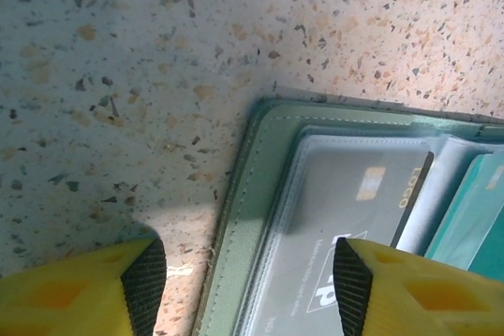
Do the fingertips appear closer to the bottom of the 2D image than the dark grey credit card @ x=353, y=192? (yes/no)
Yes.

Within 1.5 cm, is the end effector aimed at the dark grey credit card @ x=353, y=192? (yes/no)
No.

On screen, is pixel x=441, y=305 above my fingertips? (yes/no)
No.

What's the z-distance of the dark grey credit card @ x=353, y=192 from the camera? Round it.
Somewhere near 11 cm.

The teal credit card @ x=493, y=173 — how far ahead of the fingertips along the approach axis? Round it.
5 cm forward.

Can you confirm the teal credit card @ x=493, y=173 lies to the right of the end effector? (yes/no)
Yes.

